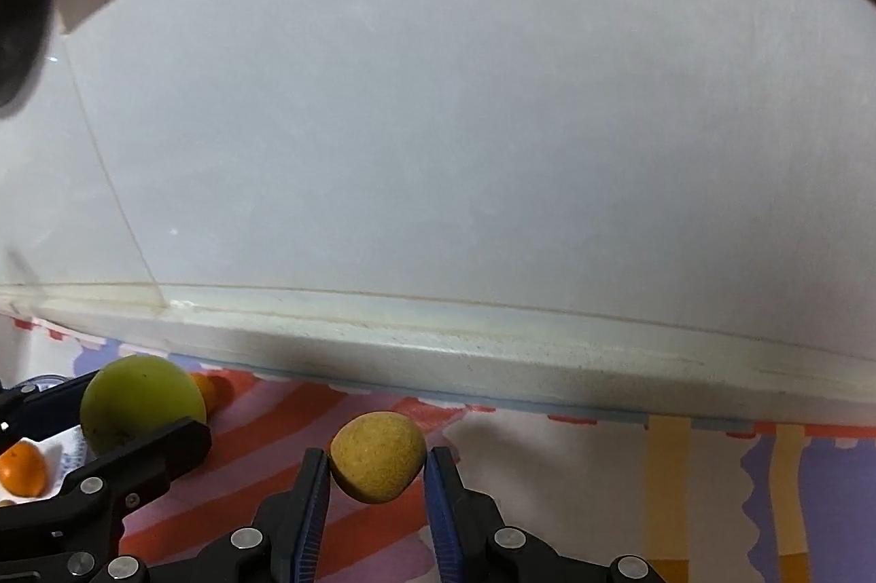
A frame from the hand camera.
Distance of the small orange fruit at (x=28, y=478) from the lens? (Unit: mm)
195 mm
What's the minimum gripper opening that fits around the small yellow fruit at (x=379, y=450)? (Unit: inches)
1.0 in
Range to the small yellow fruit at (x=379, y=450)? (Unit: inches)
4.4 in
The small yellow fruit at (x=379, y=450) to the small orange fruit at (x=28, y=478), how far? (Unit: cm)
25.2 cm
